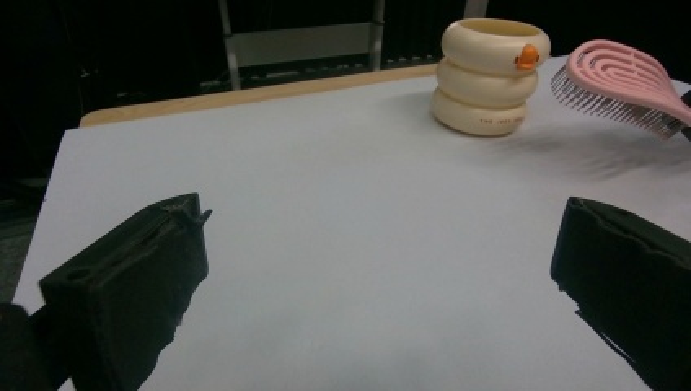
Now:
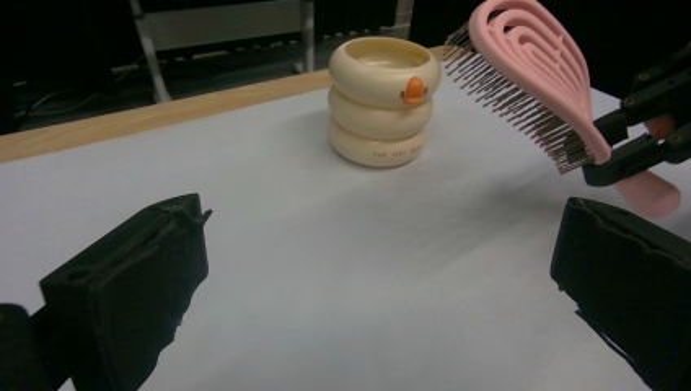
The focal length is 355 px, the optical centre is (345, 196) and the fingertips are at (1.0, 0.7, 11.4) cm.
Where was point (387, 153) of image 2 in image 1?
[493, 121]
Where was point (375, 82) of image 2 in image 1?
[491, 48]
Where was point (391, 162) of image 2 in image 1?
[495, 130]
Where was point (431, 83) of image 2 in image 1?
[542, 53]
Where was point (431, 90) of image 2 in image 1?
[540, 60]
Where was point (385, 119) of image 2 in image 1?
[495, 86]
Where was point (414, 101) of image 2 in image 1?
[527, 67]
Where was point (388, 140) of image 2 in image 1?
[495, 108]
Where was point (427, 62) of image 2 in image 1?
[538, 34]
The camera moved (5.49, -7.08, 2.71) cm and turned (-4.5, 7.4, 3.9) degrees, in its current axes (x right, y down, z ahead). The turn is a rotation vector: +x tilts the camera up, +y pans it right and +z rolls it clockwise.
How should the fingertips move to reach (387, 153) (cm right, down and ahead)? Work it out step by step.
Match in image 1: (493, 121)
Lens distortion: small
Corrected for the turn = (493, 121) rotated by (4.5, -7.4, -3.9) degrees = (438, 87)
Disparity in y = 87 - 153 = -66 px
Pixels from centre = 87 - 196 = -109 px
Depth = (focal length * move down - pixels from centre * move ahead) / disparity = (355 * (-7.08) - (-109) * 2.71) / (-66) = (-2513.4 - (-295.39)) / (-66) = -2218.01 / (-66) = 33.6 cm
Right of the camera = (x - centre x) * depth / focal length = (387 - 345) * 33.6 / 355 = 4.0 cm
Down from the camera = (y - centre y) * depth / focal length = (153 - 196) * 33.6 / 355 = -4.1 cm
Offset = (right, down, depth) - fingertips = (4.0, -4.1, 33.6) - (1.0, 0.7, 11.4) = (3.0, -4.8, 22.2) cm
Would the fingertips close on that exact spot? no
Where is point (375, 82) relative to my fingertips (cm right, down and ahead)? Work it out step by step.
Match in image 1: (491, 48)
Lens distortion: small
Corrected for the turn = (491, 48) rotated by (4.5, -7.4, -3.9) degrees = (433, 13)
Disparity in y = 13 - 82 = -69 px
Pixels from centre = 13 - 196 = -183 px
Depth = (focal length * move down - pixels from centre * move ahead) / disparity = (355 * (-7.08) - (-183) * 2.71) / (-69) = (-2513.4 - (-495.93)) / (-69) = -2017.47 / (-69) = 29.2 cm
Right of the camera = (x - centre x) * depth / focal length = (375 - 345) * 29.2 / 355 = 2.5 cm
Down from the camera = (y - centre y) * depth / focal length = (82 - 196) * 29.2 / 355 = -9.4 cm
Offset = (right, down, depth) - fingertips = (2.5, -9.4, 29.2) - (1.0, 0.7, 11.4) = (1.5, -10.1, 17.8) cm
Would the fingertips close on that exact spot? no
